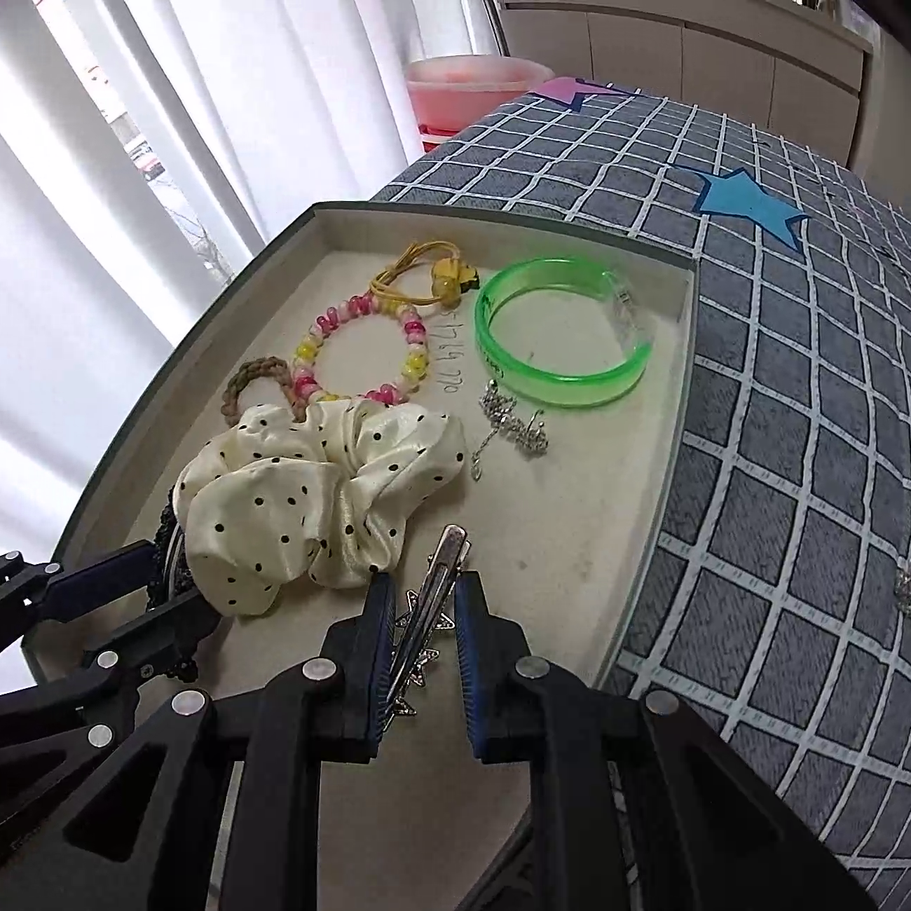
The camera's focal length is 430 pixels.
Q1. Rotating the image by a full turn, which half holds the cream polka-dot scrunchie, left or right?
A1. Left.

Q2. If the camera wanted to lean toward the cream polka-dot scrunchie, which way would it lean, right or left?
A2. Left.

